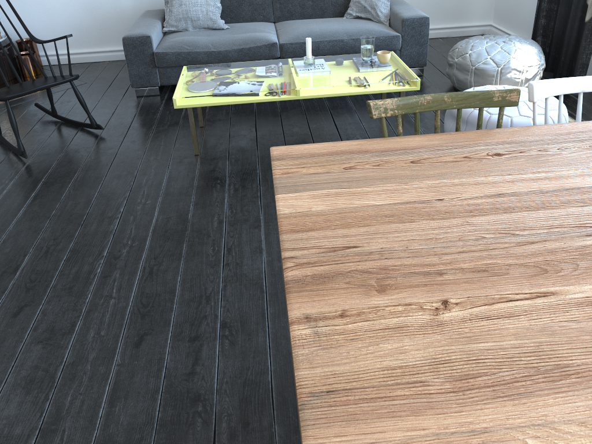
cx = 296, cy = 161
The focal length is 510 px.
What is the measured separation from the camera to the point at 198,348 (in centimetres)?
175

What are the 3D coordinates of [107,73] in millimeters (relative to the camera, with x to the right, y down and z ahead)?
(-1724, -805, 4649)

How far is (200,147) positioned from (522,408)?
2657 mm

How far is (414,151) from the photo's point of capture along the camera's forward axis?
142 cm

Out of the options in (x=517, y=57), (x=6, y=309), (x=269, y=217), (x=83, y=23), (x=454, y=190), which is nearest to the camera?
(x=454, y=190)

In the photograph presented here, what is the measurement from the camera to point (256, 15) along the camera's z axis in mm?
4513

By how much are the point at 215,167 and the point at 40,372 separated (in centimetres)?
144

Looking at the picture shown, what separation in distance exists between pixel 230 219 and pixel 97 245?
2.01 ft

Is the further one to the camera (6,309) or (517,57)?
(517,57)

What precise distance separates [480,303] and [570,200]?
445mm

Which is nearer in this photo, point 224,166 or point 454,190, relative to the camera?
point 454,190

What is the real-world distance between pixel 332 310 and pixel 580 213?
0.63 meters

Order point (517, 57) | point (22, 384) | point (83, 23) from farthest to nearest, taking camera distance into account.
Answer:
point (83, 23), point (517, 57), point (22, 384)

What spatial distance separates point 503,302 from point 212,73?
38.3 feet

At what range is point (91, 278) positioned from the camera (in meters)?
2.10

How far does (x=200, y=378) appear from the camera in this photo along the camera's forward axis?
5.38 feet

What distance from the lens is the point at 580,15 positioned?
361 cm

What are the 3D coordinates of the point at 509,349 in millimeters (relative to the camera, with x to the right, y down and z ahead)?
(337, 297, 803)

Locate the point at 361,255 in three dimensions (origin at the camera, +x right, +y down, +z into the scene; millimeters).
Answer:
(132, 191, 1030)

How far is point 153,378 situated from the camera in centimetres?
165

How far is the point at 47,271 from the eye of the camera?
215cm

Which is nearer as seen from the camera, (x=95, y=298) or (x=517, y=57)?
(x=95, y=298)

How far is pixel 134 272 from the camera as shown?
2.13 m
